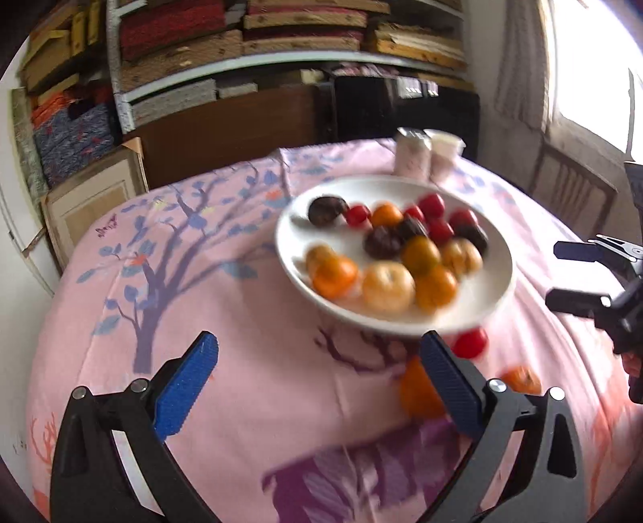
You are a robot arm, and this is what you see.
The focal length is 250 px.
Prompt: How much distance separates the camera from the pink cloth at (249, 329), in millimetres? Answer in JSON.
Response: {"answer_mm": 199}

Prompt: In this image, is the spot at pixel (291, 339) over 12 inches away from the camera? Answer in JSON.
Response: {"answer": false}

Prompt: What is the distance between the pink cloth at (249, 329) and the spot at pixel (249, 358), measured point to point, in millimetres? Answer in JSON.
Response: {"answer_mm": 28}

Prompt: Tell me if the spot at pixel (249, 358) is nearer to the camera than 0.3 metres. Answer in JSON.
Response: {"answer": true}

